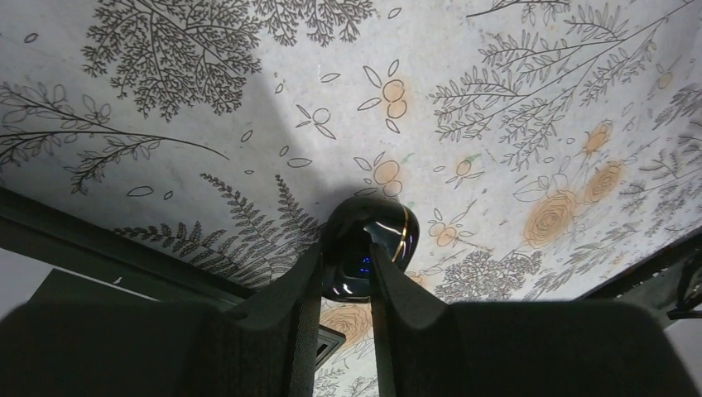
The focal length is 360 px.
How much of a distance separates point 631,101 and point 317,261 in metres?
0.200

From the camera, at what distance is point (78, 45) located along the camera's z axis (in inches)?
4.06

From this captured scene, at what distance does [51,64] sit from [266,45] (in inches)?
2.47

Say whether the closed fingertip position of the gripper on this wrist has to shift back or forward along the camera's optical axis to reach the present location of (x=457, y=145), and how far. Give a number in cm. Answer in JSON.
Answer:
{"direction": "forward", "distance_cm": 2.1}

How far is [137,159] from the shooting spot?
12.4 cm

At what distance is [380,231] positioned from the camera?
15.2 cm

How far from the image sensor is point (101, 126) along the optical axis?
11.5 centimetres

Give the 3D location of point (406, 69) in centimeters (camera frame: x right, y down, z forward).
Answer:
(2.1, -5.3, 14.2)

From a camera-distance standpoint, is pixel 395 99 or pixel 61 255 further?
pixel 395 99

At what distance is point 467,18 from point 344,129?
65mm

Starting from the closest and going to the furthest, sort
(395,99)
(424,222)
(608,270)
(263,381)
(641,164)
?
(263,381)
(395,99)
(424,222)
(641,164)
(608,270)

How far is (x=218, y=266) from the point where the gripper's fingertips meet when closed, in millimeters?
59

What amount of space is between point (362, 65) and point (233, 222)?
0.082 m

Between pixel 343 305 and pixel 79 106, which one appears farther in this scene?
pixel 343 305

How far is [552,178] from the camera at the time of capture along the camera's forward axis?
0.676 feet

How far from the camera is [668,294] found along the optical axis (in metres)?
0.348

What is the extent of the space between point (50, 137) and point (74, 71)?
2.3cm

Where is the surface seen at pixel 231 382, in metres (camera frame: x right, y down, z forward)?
(-0.014, 0.021, 0.041)

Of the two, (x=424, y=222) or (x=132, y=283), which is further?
(x=424, y=222)

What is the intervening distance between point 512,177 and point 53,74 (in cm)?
19.9

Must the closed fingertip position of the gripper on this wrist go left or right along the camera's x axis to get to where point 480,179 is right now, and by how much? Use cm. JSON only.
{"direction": "right", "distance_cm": 6.9}

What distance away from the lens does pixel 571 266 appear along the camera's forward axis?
0.264m

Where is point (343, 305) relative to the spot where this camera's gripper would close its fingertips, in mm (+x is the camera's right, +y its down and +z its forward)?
(-3, 39, 49)

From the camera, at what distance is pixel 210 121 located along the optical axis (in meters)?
0.126

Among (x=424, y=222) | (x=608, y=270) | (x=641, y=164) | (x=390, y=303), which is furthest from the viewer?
(x=608, y=270)

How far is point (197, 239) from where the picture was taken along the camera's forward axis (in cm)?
14.7

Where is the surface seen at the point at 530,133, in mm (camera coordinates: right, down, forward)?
(92, -35, 183)
